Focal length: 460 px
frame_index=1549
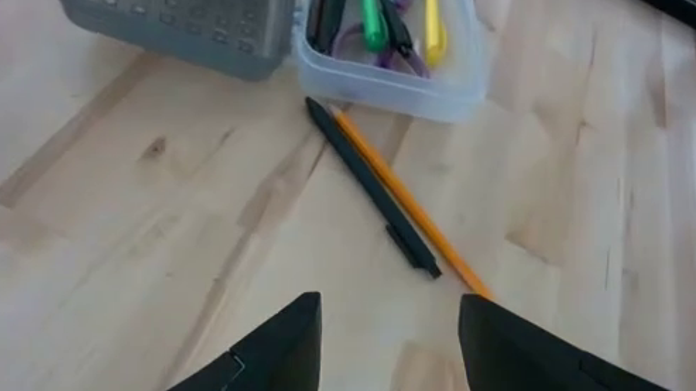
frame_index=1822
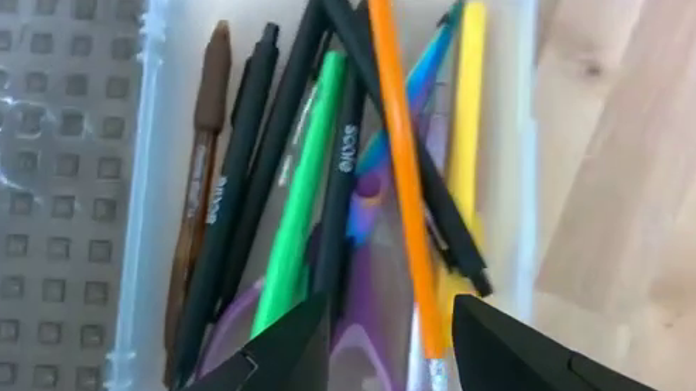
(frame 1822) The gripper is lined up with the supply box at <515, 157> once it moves 5.9 cm right and 2.0 cm up.
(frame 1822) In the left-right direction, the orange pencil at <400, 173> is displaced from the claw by 0.7 cm right.
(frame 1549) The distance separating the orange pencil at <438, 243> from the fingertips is 18.2 cm.
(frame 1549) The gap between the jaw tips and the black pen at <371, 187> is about 18.3 cm.
